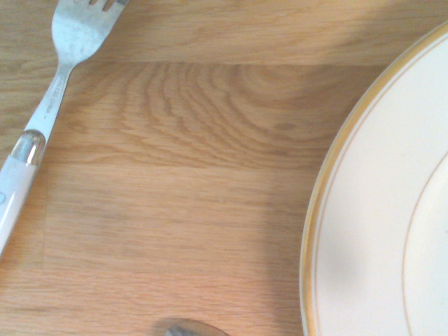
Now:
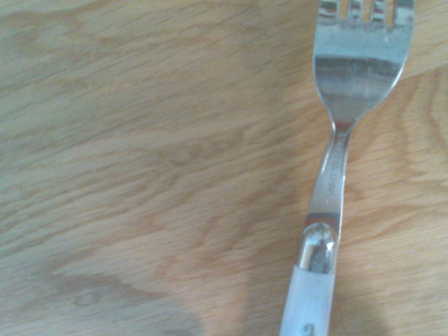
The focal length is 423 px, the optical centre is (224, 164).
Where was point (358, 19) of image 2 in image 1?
[86, 3]
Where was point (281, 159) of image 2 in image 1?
[40, 89]
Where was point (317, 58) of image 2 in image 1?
[55, 17]
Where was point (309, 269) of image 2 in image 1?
[14, 156]
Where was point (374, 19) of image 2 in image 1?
[96, 5]
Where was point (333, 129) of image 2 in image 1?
[60, 70]
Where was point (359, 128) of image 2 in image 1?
[98, 85]
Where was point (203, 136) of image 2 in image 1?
out of view
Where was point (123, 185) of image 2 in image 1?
out of view
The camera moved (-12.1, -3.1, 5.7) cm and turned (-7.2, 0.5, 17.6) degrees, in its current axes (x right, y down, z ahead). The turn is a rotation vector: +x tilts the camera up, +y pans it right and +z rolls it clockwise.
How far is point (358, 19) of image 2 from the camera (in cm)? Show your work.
In image 1: (86, 3)
Lens distortion: small
Without the rotation = (86, 3) rotated by (7.2, -0.5, -17.6) degrees = (22, -7)
Disparity in x = 22 - 358 = -336 px
Pixels from centre = 22 - 224 = -202 px
Depth = (focal length * move right - pixels from centre * move ahead) / disparity = (423 * (-12.1) - (-202) * 5.7) / (-336) = (-5118.3 - (-1151.4)) / (-336) = -3966.9 / (-336) = 11.8 cm
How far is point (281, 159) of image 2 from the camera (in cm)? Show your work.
In image 1: (40, 89)
Lens distortion: small
Without the rotation = (40, 89) rotated by (7.2, -0.5, -17.6) degrees = (9, 95)
Disparity in x = 9 - 281 = -272 px
Pixels from centre = 9 - 224 = -215 px
Depth = (focal length * move right - pixels from centre * move ahead) / disparity = (423 * (-12.1) - (-215) * 5.7) / (-272) = (-5118.3 - (-1225.5)) / (-272) = -3892.8 / (-272) = 14.3 cm
